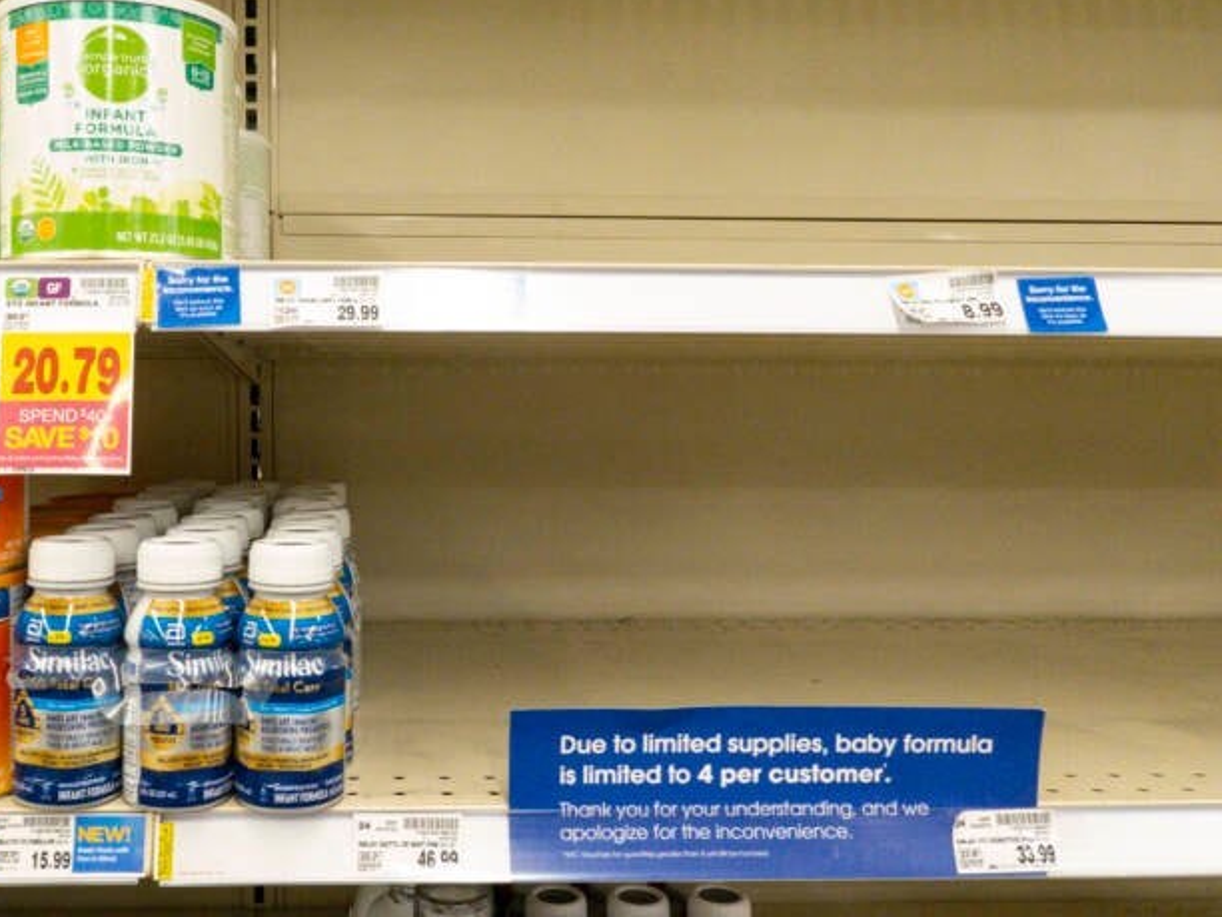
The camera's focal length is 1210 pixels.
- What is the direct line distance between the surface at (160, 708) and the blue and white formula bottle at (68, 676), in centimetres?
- 5 centimetres.
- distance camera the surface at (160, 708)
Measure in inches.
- 25 inches.
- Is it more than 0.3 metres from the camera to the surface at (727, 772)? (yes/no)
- Yes.
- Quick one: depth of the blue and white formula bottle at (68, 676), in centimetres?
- 63 centimetres.
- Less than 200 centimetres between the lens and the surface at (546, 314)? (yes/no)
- Yes.
